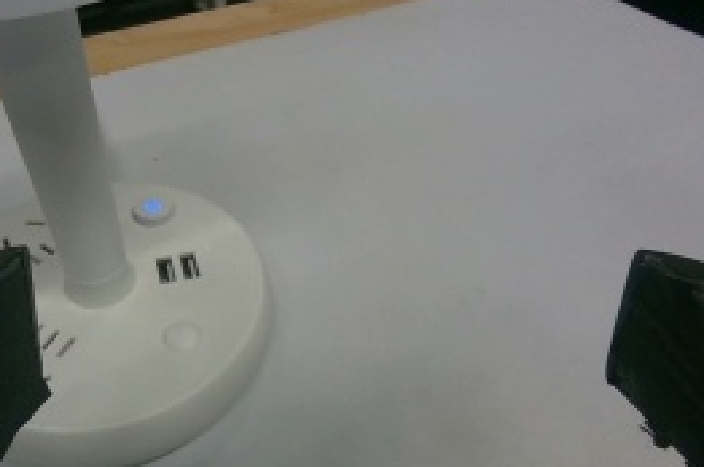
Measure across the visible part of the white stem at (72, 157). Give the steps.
Actual size ≈ 2.1 cm
Endpoints: (28, 168), (104, 150)
Apparent size = sqrt((104 - 28)^2 + (168 - 150)^2) = 78 px
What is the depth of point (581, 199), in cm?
29.0
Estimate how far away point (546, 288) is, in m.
0.248
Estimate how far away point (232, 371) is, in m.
0.186
